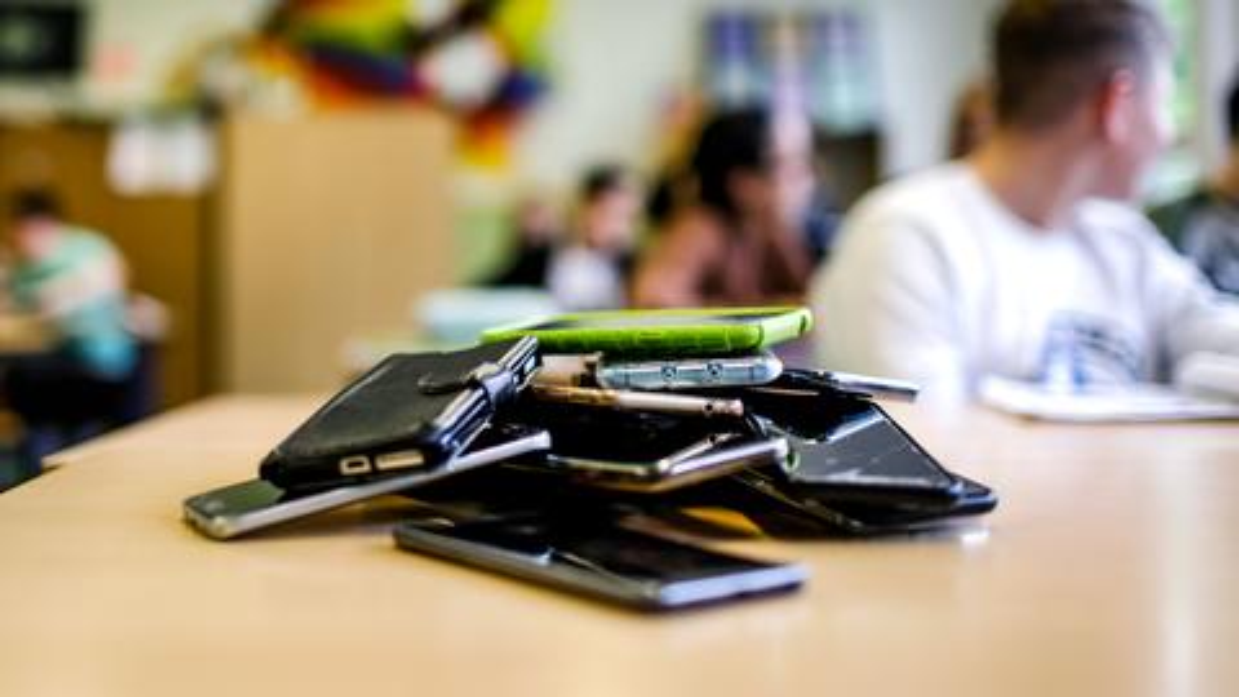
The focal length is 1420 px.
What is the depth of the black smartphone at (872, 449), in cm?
66.1
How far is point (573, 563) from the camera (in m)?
0.549
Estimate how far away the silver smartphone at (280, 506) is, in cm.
63.1
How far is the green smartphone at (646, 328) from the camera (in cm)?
73.3
